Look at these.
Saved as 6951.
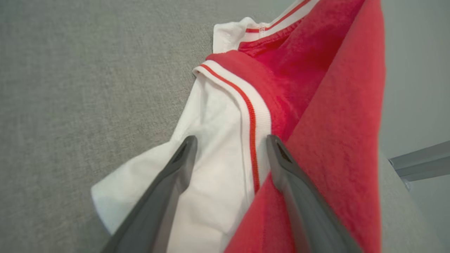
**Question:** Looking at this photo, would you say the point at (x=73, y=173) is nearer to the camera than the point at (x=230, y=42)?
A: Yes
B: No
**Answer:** A

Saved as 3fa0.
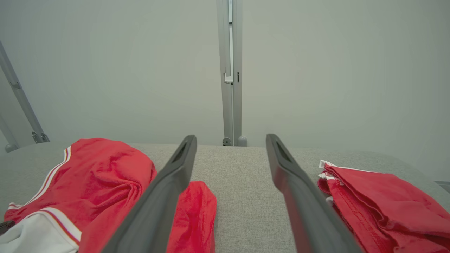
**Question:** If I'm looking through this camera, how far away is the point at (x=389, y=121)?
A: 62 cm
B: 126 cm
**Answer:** A

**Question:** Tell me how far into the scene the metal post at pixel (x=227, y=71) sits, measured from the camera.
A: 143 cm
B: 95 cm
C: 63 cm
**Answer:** C

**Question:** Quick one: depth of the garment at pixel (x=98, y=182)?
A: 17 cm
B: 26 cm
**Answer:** B

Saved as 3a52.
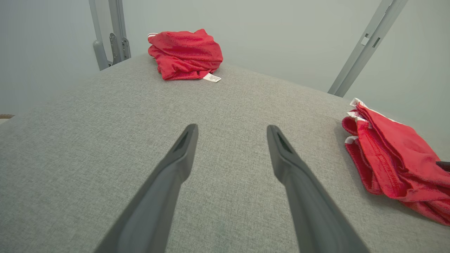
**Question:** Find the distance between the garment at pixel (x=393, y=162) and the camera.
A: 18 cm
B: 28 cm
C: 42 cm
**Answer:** A

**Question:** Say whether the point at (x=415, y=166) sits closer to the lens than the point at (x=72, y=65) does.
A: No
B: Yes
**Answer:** B

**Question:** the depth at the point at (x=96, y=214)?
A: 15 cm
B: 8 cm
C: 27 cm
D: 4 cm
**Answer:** A

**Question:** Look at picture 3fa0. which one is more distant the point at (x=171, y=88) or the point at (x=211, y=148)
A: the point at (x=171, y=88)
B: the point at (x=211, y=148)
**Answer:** A

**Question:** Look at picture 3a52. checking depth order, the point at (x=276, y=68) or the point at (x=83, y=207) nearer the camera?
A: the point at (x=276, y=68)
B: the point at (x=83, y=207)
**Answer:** B

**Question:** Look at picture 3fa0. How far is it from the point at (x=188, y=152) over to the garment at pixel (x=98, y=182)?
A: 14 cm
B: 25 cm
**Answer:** B

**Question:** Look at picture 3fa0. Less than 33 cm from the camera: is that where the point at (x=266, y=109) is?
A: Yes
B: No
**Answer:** B

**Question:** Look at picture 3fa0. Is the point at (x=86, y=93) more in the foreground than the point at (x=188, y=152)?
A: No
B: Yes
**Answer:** A

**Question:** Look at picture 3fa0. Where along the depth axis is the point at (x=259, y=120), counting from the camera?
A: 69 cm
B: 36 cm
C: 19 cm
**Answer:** A

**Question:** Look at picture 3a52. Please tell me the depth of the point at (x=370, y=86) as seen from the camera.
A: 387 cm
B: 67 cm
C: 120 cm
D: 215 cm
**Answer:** B

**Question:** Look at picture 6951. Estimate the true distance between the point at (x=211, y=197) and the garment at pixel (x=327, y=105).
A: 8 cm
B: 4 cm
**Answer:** A

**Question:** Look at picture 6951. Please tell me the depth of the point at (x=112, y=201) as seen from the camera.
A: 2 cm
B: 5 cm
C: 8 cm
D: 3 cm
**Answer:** C

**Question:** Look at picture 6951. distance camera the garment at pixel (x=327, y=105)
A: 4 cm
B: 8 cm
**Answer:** B

